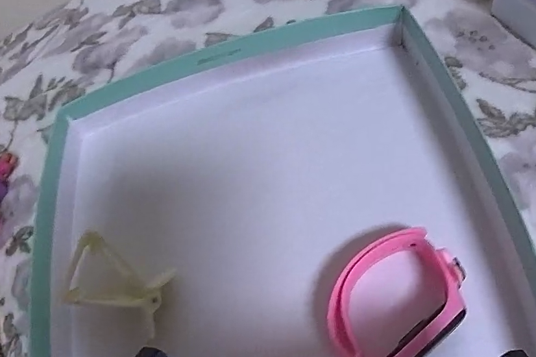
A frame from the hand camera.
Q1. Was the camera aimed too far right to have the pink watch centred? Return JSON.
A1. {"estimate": "no"}

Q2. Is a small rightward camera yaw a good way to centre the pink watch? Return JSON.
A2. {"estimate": "yes"}

